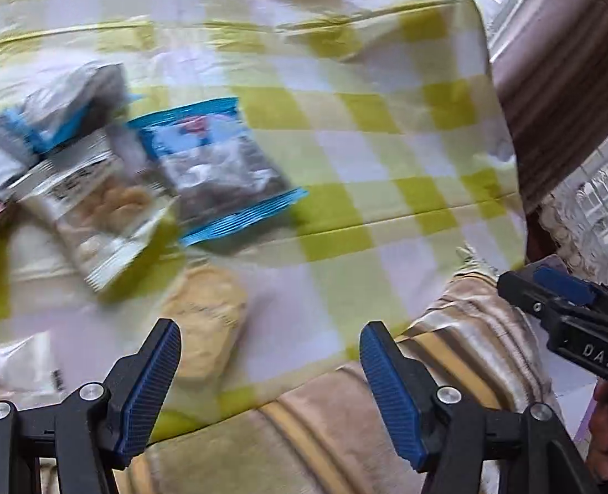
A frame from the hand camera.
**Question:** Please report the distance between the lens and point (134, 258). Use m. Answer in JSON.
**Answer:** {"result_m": 0.149}

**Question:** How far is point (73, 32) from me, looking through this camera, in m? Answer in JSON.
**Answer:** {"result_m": 0.213}

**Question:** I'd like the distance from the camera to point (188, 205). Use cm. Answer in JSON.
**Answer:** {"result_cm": 17.0}

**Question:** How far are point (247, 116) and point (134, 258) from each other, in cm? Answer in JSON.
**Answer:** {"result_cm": 15.1}

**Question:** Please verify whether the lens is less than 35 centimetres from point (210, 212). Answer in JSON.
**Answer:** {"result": true}

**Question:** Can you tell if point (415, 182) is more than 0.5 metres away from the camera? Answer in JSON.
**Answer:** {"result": false}

